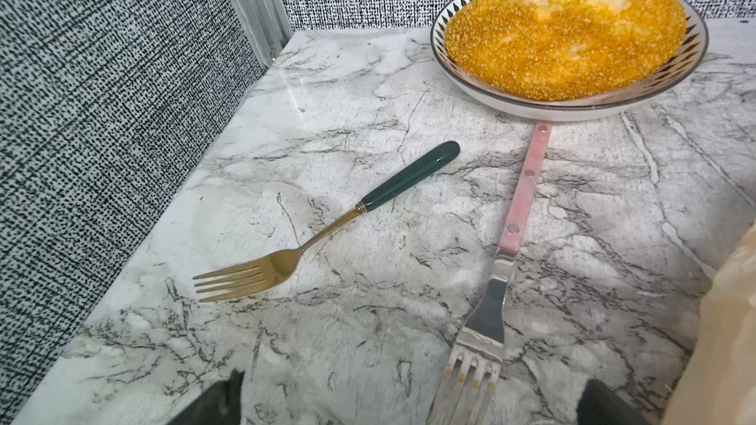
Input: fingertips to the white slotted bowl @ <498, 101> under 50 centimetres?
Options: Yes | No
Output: Yes
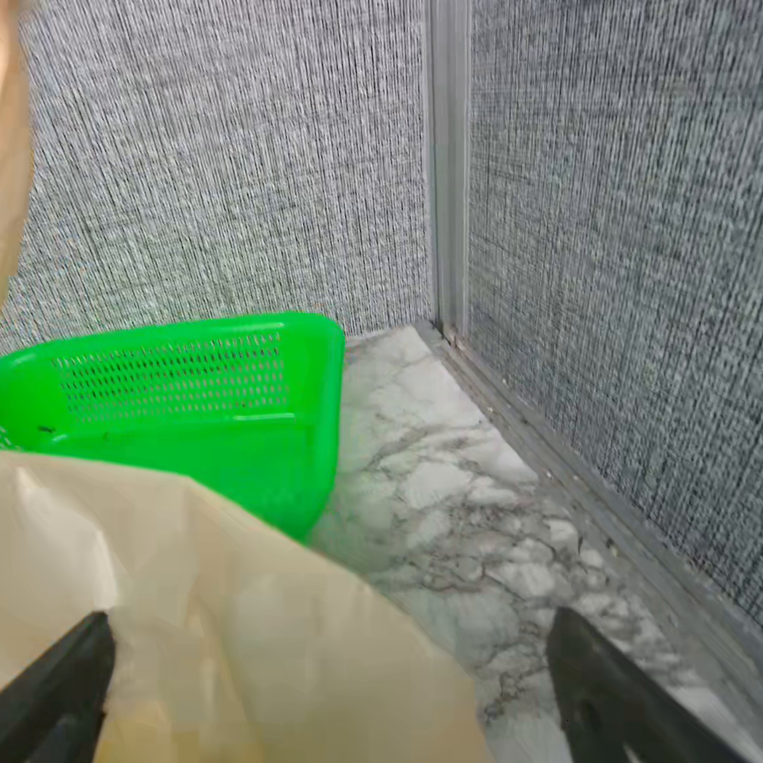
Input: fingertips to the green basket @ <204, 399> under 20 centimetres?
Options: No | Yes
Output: No
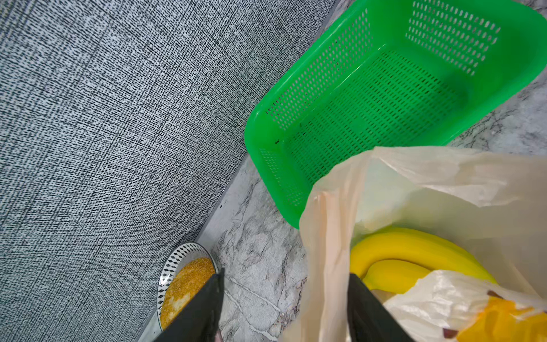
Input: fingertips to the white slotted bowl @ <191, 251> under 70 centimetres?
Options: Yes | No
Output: Yes
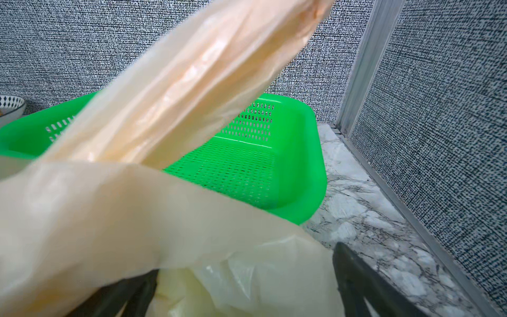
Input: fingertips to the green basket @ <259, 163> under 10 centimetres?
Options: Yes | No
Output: No
